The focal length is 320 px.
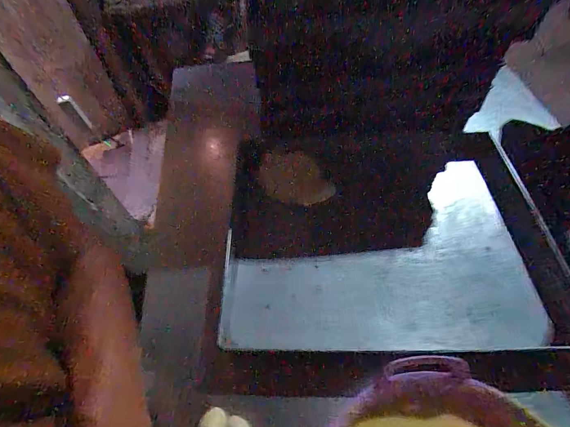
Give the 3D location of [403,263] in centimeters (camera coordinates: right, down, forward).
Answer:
(20.3, 8.4, 54.3)

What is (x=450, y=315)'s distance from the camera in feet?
1.649

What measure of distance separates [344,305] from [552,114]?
619 millimetres

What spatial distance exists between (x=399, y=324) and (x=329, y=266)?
138mm

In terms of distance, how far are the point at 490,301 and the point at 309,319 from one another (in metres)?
0.290

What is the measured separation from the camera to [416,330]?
49.2cm

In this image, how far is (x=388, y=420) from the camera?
1.155 feet

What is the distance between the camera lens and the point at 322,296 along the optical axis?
20.58 inches

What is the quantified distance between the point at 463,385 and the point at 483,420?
3.8 cm

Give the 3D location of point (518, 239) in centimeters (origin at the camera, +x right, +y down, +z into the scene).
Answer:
(45.2, 5.0, 62.1)

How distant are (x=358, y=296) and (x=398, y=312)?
65 millimetres

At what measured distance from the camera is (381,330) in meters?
0.493

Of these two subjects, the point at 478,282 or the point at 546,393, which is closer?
the point at 546,393

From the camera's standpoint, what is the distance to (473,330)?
1.600 feet

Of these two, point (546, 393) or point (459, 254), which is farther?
point (459, 254)

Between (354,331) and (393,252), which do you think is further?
(393,252)

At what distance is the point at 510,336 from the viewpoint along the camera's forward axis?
475mm

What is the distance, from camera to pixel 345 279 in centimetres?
53.2

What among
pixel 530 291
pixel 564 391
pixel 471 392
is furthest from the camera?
pixel 530 291

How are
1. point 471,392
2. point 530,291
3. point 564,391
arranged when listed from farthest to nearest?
point 530,291, point 564,391, point 471,392

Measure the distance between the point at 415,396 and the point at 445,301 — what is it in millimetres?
204

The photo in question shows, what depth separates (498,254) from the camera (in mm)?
555

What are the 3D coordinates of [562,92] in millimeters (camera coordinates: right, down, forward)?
(556, -242, 646)
